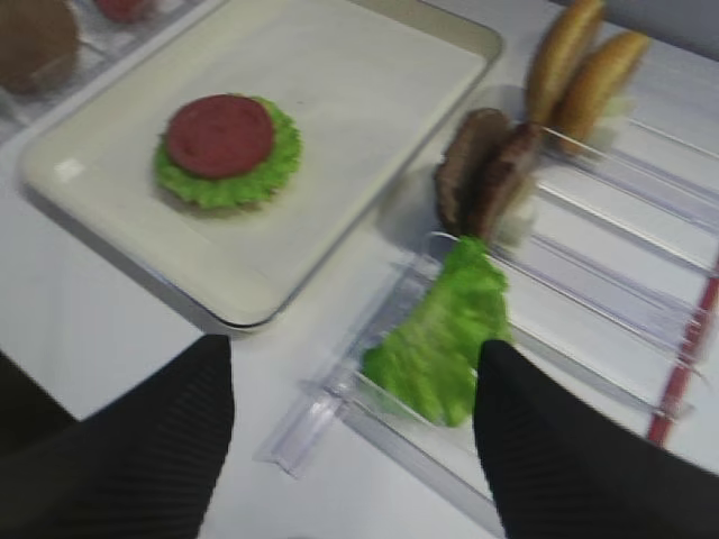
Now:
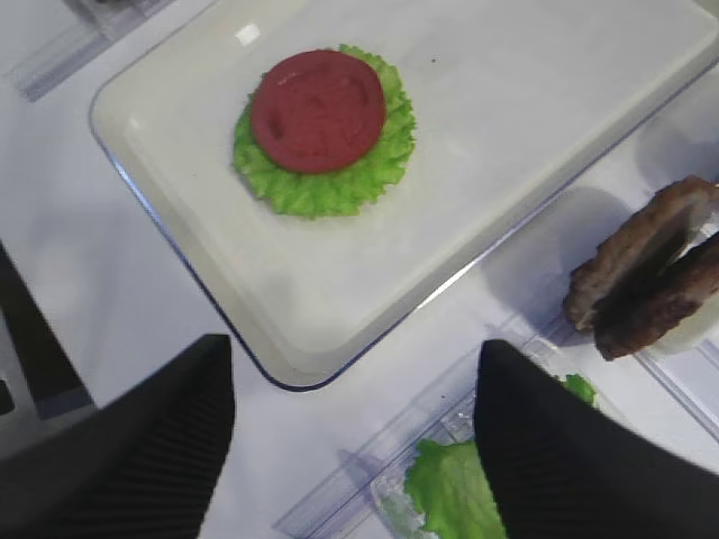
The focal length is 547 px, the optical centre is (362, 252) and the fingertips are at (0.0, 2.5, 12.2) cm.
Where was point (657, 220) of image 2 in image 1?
[472, 125]
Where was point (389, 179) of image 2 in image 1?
[288, 169]
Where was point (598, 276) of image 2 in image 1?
[449, 168]
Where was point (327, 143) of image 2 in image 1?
[234, 152]
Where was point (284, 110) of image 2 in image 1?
[193, 137]
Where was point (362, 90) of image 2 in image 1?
[252, 116]
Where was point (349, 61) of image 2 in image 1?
[237, 99]
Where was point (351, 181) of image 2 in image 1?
[258, 178]
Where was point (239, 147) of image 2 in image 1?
[160, 171]
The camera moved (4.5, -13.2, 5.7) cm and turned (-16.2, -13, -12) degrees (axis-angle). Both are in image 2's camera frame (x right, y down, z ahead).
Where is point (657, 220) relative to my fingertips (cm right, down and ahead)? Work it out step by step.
In image 1: (472, 125)
Lens distortion: small
With the camera's turn undone = (472, 125) rotated by (16.2, 13, 12) degrees = (680, -27)
Parallax in y = -27 - 220 = -247 px
Pixels from centre = -27 - 252 = -279 px
Depth = (focal length * move down - pixels from centre * move ahead) / parallax = (547 * (-13.2) - (-279) * 5.7) / (-247) = (-7220.4 - (-1590.3)) / (-247) = -5630.1 / (-247) = 22.8 cm
Right of the camera = (x - centre x) * depth / focal length = (657 - 362) * 22.8 / 547 = 12.3 cm
Down from the camera = (y - centre y) * depth / focal length = (220 - 252) * 22.8 / 547 = -1.3 cm
Offset = (right, down, depth) - fingertips = (12.3, -1.3, 22.8) - (0.0, 2.5, 12.2) = (12.3, -3.8, 10.6) cm
Is that point where the fingertips would close? no
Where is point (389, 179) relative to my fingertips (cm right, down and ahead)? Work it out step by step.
In image 1: (288, 169)
Lens distortion: small
With the camera's turn undone = (288, 169) rotated by (16.2, 13, 12) degrees = (450, -2)
Parallax in y = -2 - 179 = -181 px
Pixels from centre = -2 - 252 = -254 px
Depth = (focal length * move down - pixels from centre * move ahead) / parallax = (547 * (-13.2) - (-254) * 5.7) / (-181) = (-7220.4 - (-1447.8)) / (-181) = -5772.6 / (-181) = 31.9 cm
Right of the camera = (x - centre x) * depth / focal length = (389 - 362) * 31.9 / 547 = 1.6 cm
Down from the camera = (y - centre y) * depth / focal length = (179 - 252) * 31.9 / 547 = -4.3 cm
Offset = (right, down, depth) - fingertips = (1.6, -4.3, 31.9) - (0.0, 2.5, 12.2) = (1.6, -6.8, 19.7) cm
Is that point where the fingertips would close? no
